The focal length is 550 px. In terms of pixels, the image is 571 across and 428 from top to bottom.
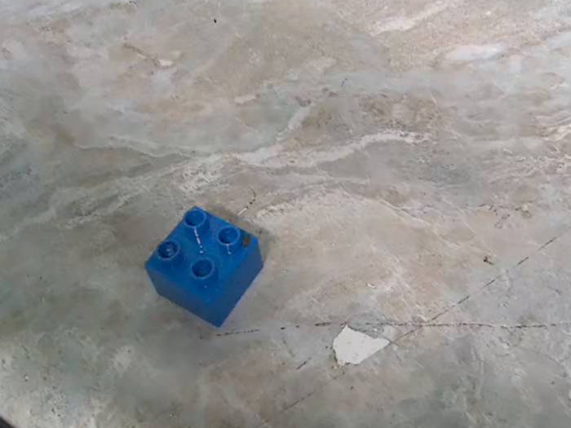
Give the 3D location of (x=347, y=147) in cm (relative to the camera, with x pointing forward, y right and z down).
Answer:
(27.4, 3.3, -3.0)

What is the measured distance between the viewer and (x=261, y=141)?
0.919 feet

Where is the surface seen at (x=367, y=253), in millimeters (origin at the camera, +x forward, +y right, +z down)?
(235, 37, 17)

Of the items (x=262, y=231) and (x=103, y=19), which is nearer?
(x=262, y=231)

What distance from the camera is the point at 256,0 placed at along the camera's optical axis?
356 millimetres

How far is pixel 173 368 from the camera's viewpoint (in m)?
0.21

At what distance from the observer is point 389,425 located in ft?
0.62

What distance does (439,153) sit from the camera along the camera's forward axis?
26.8 cm

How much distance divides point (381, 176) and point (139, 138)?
122mm

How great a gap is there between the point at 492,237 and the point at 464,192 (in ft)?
0.09

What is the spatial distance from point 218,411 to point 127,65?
0.656 feet

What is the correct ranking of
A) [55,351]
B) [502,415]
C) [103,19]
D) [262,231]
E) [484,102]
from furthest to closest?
[103,19], [484,102], [262,231], [55,351], [502,415]

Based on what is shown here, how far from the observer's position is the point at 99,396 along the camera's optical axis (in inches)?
8.04

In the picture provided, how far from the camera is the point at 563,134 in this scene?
27.1 centimetres

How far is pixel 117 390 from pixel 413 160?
0.16 meters

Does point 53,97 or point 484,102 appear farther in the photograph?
point 53,97

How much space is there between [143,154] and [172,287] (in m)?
0.09

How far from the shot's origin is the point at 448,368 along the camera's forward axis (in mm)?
201

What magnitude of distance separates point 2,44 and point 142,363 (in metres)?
0.22

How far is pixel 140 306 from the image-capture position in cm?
22.6

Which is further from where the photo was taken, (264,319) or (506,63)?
(506,63)

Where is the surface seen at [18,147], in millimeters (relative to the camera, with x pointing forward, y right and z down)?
(288, -129, -29)

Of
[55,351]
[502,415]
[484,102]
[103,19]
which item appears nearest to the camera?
[502,415]
